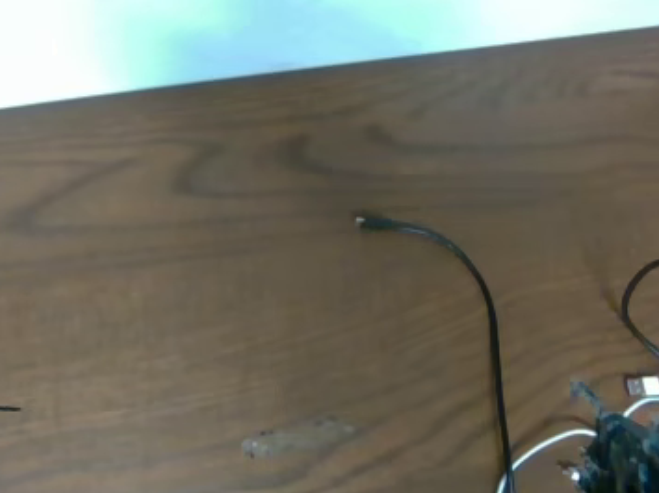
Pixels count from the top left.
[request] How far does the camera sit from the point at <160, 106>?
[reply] I'd say 51.0 cm.
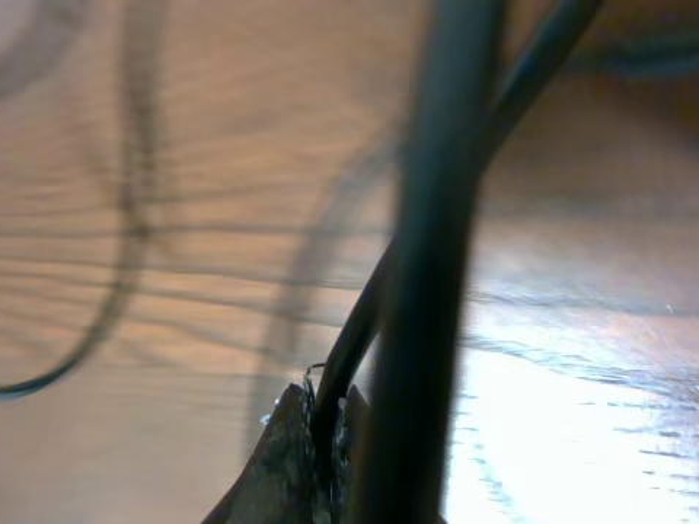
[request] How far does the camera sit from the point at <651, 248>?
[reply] I'd say 12.1 cm.
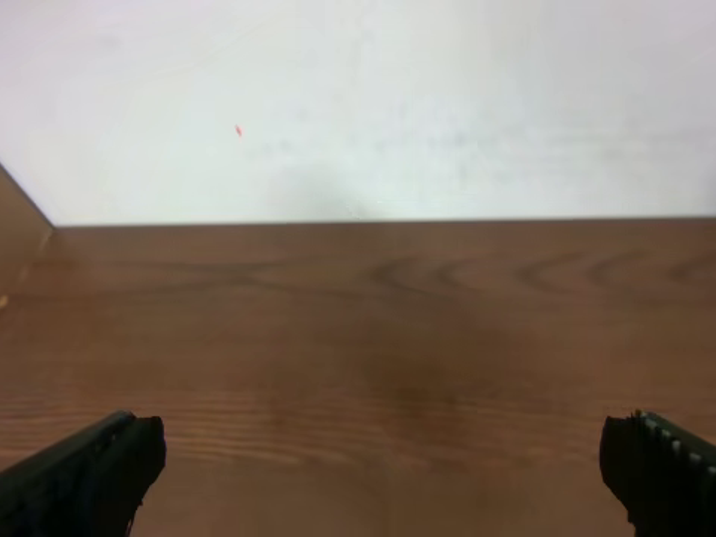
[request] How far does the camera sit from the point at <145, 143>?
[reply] I'd say 65.3 cm.
